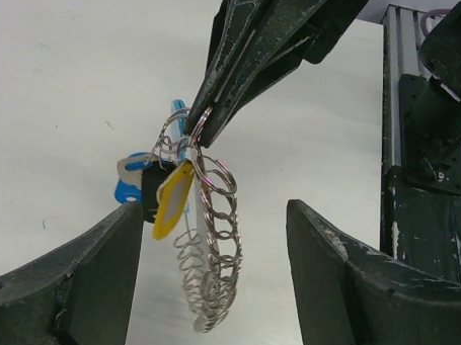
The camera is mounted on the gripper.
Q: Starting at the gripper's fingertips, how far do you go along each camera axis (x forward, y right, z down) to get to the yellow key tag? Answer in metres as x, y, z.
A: (0.031, -0.018, -0.003)
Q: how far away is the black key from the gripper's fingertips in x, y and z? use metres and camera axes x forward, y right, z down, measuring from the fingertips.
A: (0.047, -0.028, -0.012)
